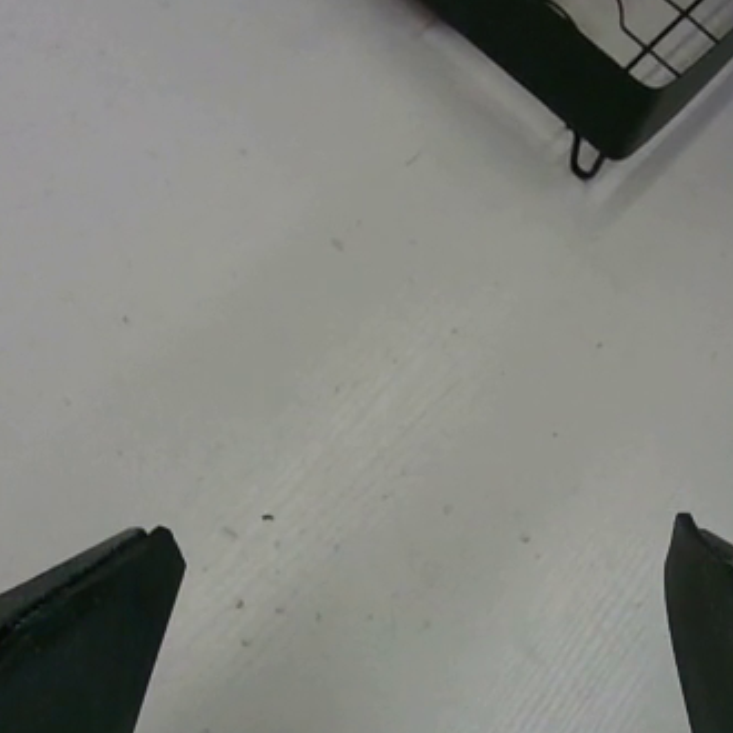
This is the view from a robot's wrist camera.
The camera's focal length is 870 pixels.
[request] How far should you strafe to line up with the dish rack near (603,63) in centimetres?
[reply] Right: 7.4 centimetres.
[request] Teleop check — nudging the hand 19 centimetres forward, would it still be short of the dish rack near (603,63)? Return a boolean.
[reply] True
